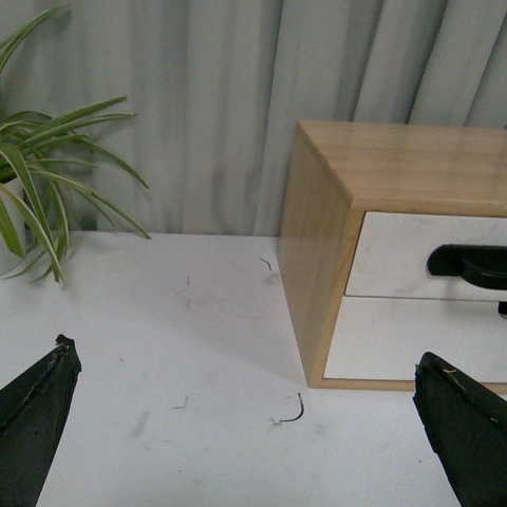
Would the horizontal pixel coordinate of the centre be smaller than that of the black handle?
Answer: Yes.
If the black handle were shoved to the right across the picture, would it head toward the middle or the edge?
Answer: The edge.
